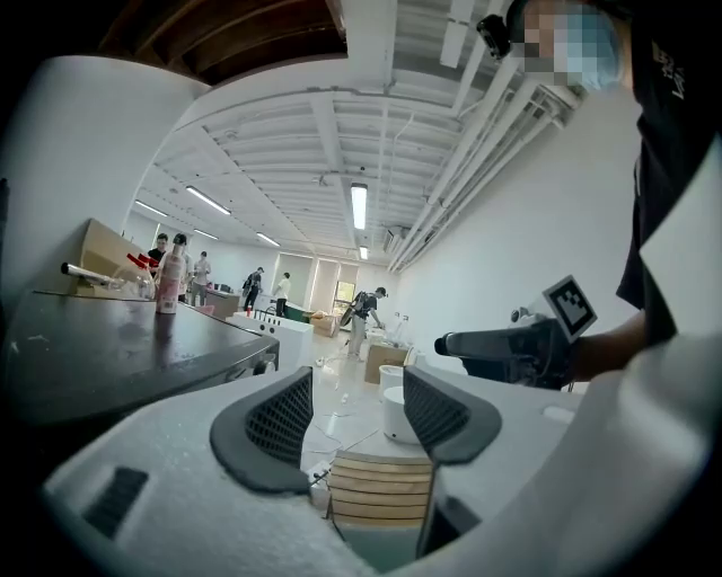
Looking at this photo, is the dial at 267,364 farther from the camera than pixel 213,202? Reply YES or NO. NO.
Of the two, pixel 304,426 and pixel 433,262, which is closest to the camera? Pixel 304,426.
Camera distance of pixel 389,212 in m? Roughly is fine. Approx. 2.9 meters.
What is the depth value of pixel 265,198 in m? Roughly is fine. Approx. 2.9 meters.
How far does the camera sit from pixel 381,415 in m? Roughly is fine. Approx. 1.7 meters.
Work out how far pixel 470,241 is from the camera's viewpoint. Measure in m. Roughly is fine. Approx. 1.7 meters.
